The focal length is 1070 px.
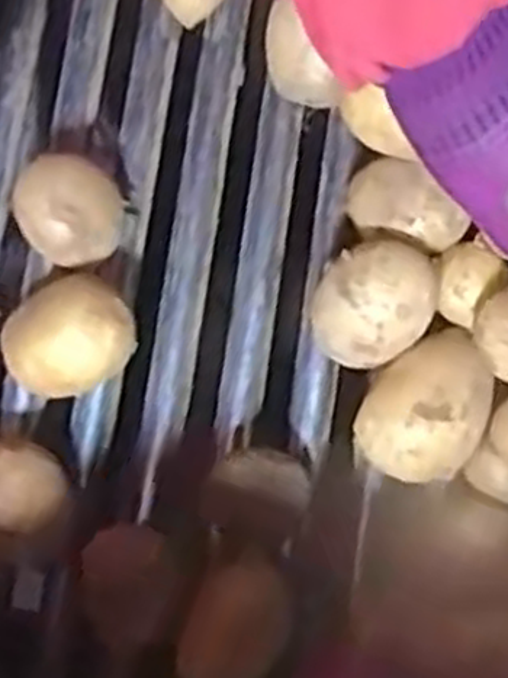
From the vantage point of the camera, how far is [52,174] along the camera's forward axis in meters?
0.44

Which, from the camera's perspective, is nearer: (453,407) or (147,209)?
(453,407)

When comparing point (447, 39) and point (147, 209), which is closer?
point (447, 39)

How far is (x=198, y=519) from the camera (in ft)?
1.59

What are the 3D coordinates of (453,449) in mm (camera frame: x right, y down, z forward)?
(78, 43, 417)

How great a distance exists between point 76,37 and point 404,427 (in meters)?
0.23

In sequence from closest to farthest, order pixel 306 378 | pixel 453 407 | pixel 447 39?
pixel 447 39 < pixel 453 407 < pixel 306 378

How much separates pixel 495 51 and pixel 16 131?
0.760 feet

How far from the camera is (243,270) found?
470 millimetres

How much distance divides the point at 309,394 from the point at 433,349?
63 mm

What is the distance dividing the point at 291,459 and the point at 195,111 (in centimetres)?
15.9

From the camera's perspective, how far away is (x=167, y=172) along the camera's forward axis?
0.48 metres

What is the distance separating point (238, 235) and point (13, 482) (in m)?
0.14

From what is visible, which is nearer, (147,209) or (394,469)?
(394,469)

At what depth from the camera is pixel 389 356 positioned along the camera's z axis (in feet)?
1.39

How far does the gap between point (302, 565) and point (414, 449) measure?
8.9 cm

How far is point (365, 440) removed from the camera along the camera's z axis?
1.388 ft

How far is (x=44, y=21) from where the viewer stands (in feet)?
1.61

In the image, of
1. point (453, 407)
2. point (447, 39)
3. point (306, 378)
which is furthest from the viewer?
point (306, 378)

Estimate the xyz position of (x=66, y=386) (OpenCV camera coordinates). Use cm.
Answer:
(-7.6, 1.9, 44.6)

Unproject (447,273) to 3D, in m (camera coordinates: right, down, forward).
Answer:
(0.079, -0.026, 0.430)

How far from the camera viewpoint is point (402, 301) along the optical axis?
0.41m

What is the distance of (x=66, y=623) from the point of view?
1.511 feet
